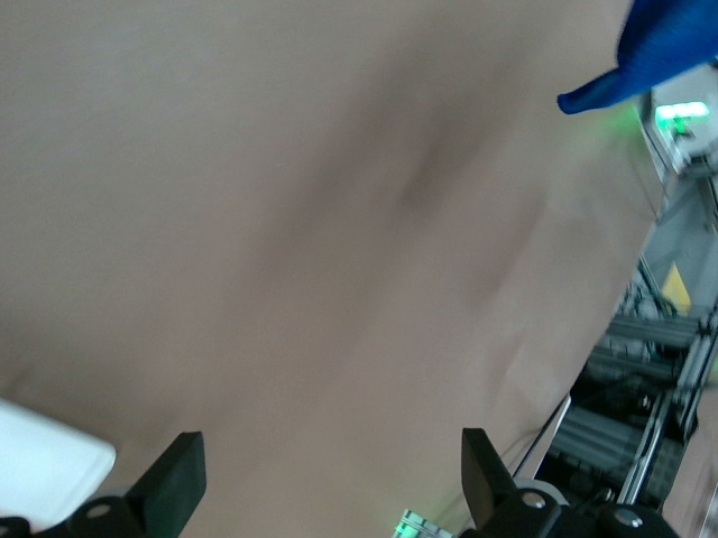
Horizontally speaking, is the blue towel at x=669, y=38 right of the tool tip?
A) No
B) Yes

B

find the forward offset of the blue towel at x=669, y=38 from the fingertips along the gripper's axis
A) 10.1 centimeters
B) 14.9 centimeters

B

